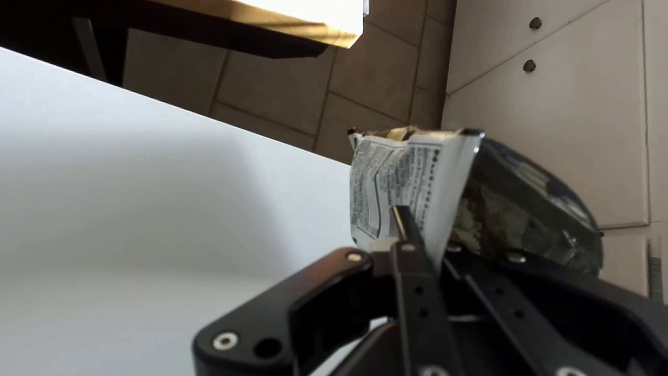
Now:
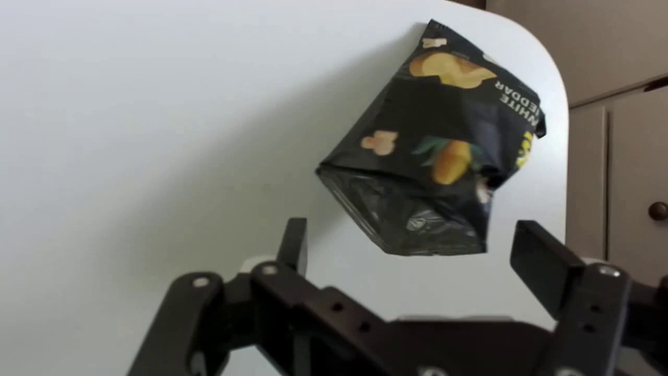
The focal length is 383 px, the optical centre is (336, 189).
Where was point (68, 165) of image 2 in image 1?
[48, 348]
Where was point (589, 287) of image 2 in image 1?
on the gripper
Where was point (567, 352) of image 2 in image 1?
on the gripper
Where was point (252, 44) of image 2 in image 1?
[247, 228]
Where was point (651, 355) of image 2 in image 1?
on the gripper
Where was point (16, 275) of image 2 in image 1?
out of view
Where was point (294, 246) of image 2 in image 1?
on the gripper
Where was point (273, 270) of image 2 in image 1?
on the gripper
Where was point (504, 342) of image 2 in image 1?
on the gripper
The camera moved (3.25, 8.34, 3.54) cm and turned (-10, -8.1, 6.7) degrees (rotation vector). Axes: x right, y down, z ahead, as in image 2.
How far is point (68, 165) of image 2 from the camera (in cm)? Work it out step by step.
Match in image 1: (48, 348)
Lens distortion: small
Without the rotation = (48, 348) rotated by (10, 8.1, -6.7) degrees = (152, 289)
Shift in y = 289 - 165 = 124 px
Pixels from centre = 289 - 189 = 100 px
Depth = (focal length * move down - pixels from centre * move ahead) / shift = (383 * 8.34 - 100 * 3.54) / 124 = (3194.22 - 354) / 124 = 2840.22 / 124 = 22.9 cm
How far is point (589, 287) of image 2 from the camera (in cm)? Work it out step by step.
Match in image 1: it moves with the camera, so can't triangulate
Estimated depth ~ 10.0 cm
